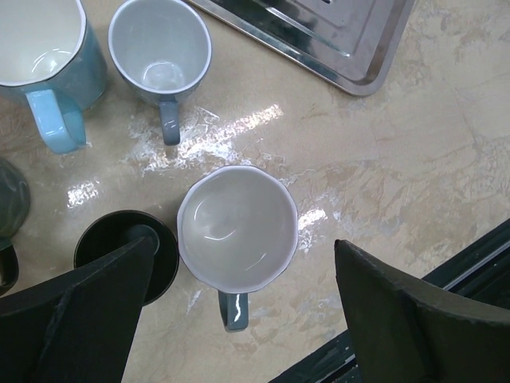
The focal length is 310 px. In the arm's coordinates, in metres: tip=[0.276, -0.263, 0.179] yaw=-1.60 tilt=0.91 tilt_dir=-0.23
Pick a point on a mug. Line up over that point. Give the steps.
Mug: pixel (160, 45)
Spot straight below the gripper: (209, 225)
Gap right in the image ≈ -0.047 m
Gap up in the image ≈ 0.156 m
Image right, in the arm's axes = (cos(yaw), sin(yaw)) = (cos(-1.60), sin(-1.60)) = (-0.029, -1.000)
Image up, in the arm's axes = (-sin(yaw), cos(yaw)) = (1.000, -0.029)
Move = gap right × image right + gap up × image up = -0.047 × (-0.029, -1.000) + 0.156 × (1.000, -0.029) = (0.157, 0.042) m
New position = tip + move = (0.276, -0.263) + (0.157, 0.042) = (0.433, -0.221) m
Length of the move = √(0.157² + 0.042²) = 0.163 m
Lined up to begin with (within 0.02 m)? 0.163 ≥ 0.02, so no
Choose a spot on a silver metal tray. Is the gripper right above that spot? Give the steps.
Silver metal tray: pixel (344, 40)
Spot straight below the gripper: (209, 225)
Gap right in the image ≈ 0.149 m
Gap up in the image ≈ 0.205 m
Image right, in the arm's axes = (cos(yaw), sin(yaw)) = (cos(-1.60), sin(-1.60)) = (-0.029, -1.000)
Image up, in the arm's axes = (-sin(yaw), cos(yaw)) = (1.000, -0.029)
Move = gap right × image right + gap up × image up = 0.149 × (-0.029, -1.000) + 0.205 × (1.000, -0.029) = (0.201, -0.155) m
New position = tip + move = (0.276, -0.263) + (0.201, -0.155) = (0.477, -0.418) m
Length of the move = √(0.201² + (-0.155)²) = 0.254 m
Lined up (within 0.02 m)? 0.254 ≥ 0.02, so no
